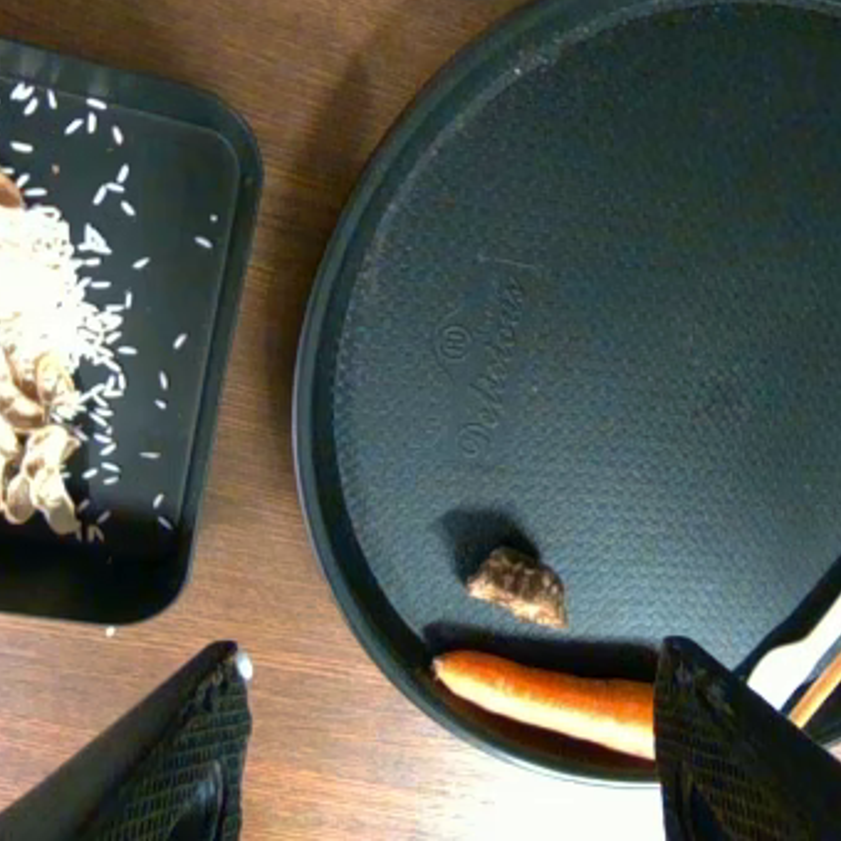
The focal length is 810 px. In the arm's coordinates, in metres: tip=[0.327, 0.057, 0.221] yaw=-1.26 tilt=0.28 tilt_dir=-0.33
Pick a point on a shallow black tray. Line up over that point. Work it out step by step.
Shallow black tray: at (721, 275)
Spot straight below the gripper: (355, 352)
Error right in the image ≈ 0.150 m
Error up in the image ≈ 0.029 m
Image right, in the arm's axes = (cos(yaw), sin(yaw)) = (cos(-1.26), sin(-1.26)) = (0.306, -0.952)
Image up, in the arm's axes = (-sin(yaw), cos(yaw)) = (0.952, 0.306)
Move = error right · image right + error up · image up = 0.150 · (0.306, -0.952) + 0.029 · (0.952, 0.306) = (0.074, -0.134) m
Target = tip + move = (0.327, 0.057) + (0.074, -0.134) = (0.401, -0.077) m
Distance to move = √(0.074² + (-0.134)²) = 0.153 m
Lined up to begin with (within 0.02 m)? 0.153 ≥ 0.02, so no
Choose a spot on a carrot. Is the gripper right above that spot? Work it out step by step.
Carrot: at (589, 708)
Spot straight below the gripper: (355, 352)
Error right in the image ≈ 0.097 m
Error up in the image ≈ -0.156 m
Image right, in the arm's axes = (cos(yaw), sin(yaw)) = (cos(-1.26), sin(-1.26)) = (0.306, -0.952)
Image up, in the arm's axes = (-sin(yaw), cos(yaw)) = (0.952, 0.306)
Move = error right · image right + error up · image up = 0.097 · (0.306, -0.952) + (-0.156) · (0.952, 0.306) = (-0.119, -0.140) m
Target = tip + move = (0.327, 0.057) + (-0.119, -0.140) = (0.208, -0.083) m
Distance to move = √((-0.119)² + (-0.140)²) = 0.184 m
Lined up (within 0.02 m)? 0.184 ≥ 0.02, so no
